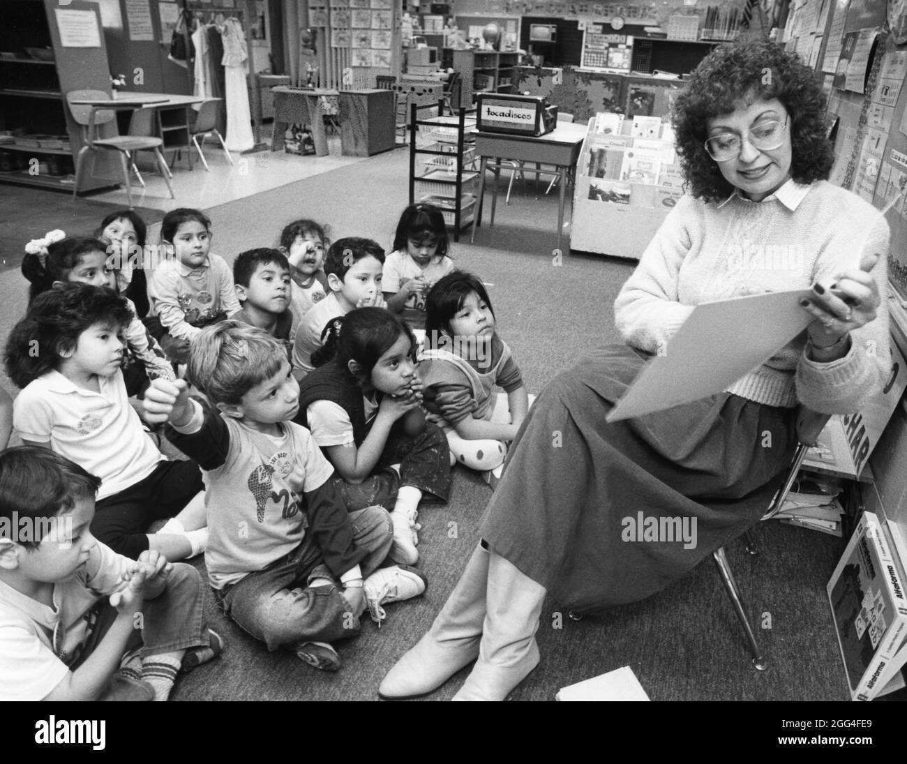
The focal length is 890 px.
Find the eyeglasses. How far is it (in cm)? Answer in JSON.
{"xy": [755, 139], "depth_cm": 146.2}
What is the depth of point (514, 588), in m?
1.411
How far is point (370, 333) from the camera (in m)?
1.824
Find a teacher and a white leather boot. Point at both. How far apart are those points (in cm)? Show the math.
Teacher: pixel (701, 440), depth ≈ 142.5 cm
White leather boot: pixel (445, 638), depth ≈ 150.8 cm
Gap across the image ≈ 53.5 cm
Depth gap = 150.8 − 142.5 = 8.3 cm
Total distance = √(gap across the image² + depth gap²) = √(53.5² + 8.3²) = 54.1 cm
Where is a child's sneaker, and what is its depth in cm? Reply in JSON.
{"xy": [392, 588], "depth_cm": 168.5}
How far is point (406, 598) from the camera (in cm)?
170.7
